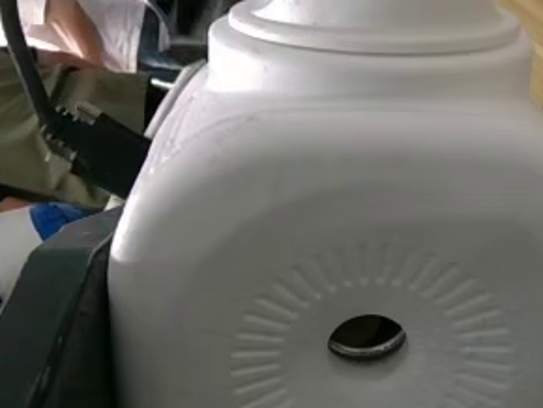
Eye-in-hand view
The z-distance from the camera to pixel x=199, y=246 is 2.8 in.
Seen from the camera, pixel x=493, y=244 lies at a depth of 2.8 in.
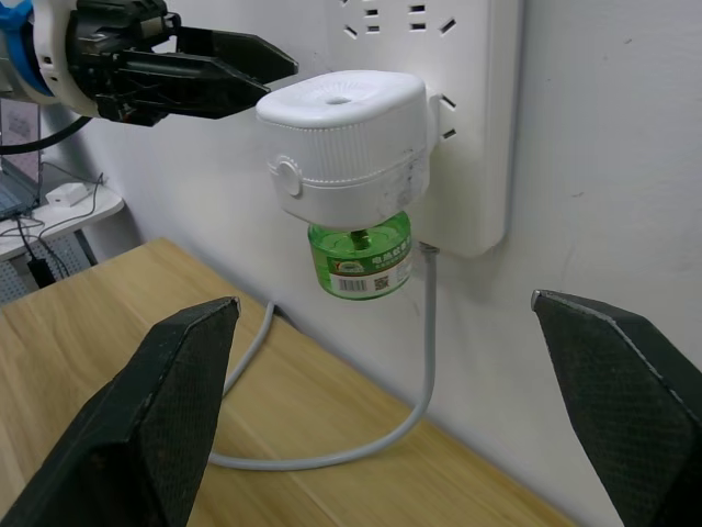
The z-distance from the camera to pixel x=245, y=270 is 19.3 in.
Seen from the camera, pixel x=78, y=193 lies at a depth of 34.1 in.
